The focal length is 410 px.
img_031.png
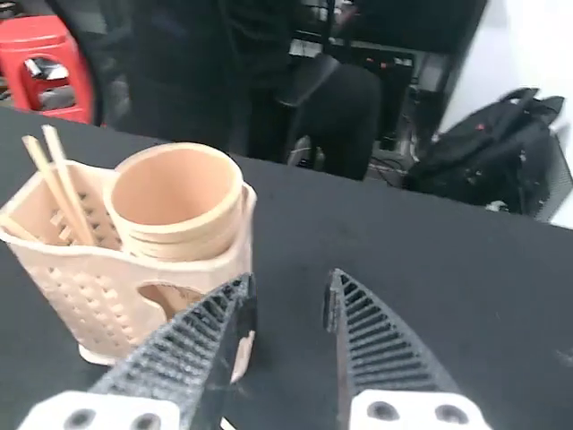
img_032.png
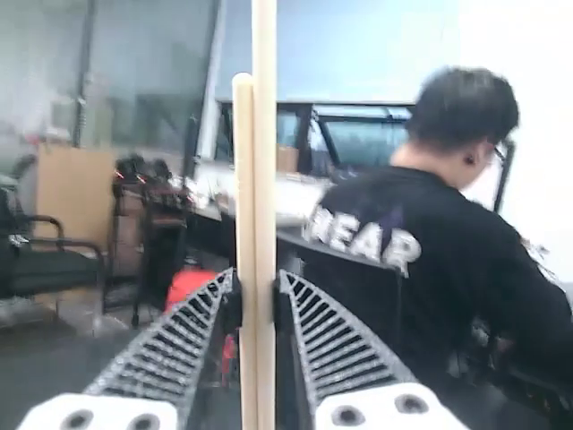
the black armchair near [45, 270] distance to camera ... 164.4 centimetres
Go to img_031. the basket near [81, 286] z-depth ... 25.2 centimetres
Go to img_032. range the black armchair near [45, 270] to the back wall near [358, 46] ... 212.4 centimetres
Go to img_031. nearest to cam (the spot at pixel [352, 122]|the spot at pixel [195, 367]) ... the spot at pixel [195, 367]
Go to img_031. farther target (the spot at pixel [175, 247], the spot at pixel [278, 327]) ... the spot at pixel [278, 327]
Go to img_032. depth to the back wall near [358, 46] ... 256.0 centimetres
